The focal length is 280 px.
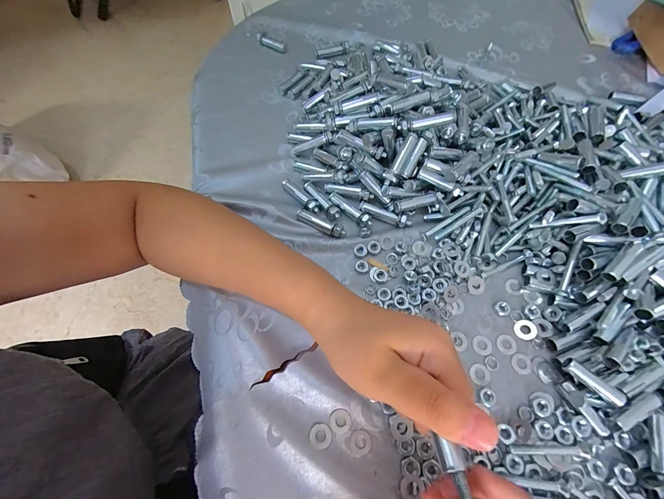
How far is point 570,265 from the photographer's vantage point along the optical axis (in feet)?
0.832

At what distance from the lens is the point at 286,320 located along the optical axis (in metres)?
0.261

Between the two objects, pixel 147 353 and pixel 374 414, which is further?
pixel 147 353

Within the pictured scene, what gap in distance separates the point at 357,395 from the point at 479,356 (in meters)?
0.110

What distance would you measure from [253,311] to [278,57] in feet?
1.281

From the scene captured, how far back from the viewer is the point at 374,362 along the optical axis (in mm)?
154

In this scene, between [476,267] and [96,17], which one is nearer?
[476,267]

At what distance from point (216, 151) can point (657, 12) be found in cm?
64.4

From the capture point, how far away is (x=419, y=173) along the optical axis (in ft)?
0.942

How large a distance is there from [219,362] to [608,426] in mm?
307

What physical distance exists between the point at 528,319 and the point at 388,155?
0.206m

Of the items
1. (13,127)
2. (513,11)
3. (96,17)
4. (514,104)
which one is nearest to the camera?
(514,104)

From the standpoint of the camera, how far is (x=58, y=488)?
20.3 cm

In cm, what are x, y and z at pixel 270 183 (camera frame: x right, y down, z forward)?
(-7.0, -7.6, 32.8)

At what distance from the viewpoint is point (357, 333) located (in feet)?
0.543

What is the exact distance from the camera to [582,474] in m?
0.208

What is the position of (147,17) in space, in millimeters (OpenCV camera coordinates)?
(-1069, -1345, 1650)

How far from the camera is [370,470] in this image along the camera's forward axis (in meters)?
0.211

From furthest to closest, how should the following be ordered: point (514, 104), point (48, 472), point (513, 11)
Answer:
point (513, 11), point (514, 104), point (48, 472)

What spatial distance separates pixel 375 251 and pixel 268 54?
36.9 cm

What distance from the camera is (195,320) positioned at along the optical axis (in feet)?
0.902

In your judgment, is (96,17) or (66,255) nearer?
(66,255)

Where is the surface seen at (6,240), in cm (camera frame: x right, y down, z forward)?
(-21.3, -0.6, 18.6)
